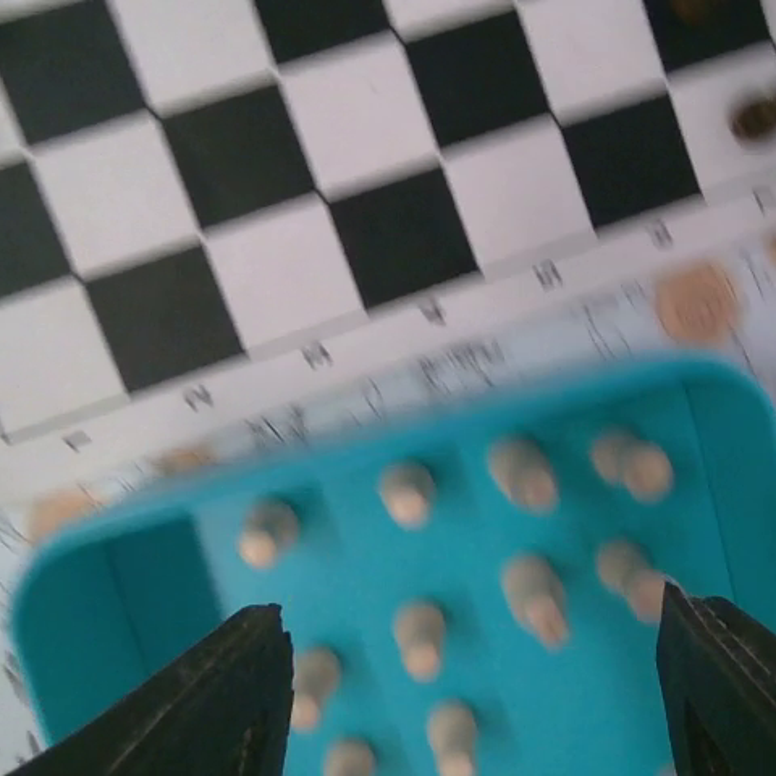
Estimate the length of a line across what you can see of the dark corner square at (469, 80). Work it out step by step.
Real size ≈ 3.5 cm
Endpoints: (423, 96), (532, 59)
Size in the image = √((532 − 423)² + (96 − 59)²) = 115 px
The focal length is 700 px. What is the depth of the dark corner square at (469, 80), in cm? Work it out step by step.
Distance from the camera = focal length × real size / size in the image = 700 × 3.5 / 115 = 21.3 cm
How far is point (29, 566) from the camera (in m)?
0.151
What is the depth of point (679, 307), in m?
0.220
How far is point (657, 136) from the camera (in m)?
0.214
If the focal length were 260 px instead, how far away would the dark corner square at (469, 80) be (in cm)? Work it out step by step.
Distance from the camera = focal length × real size / size in the image = 260 × 3.5 / 115 = 7.9 cm
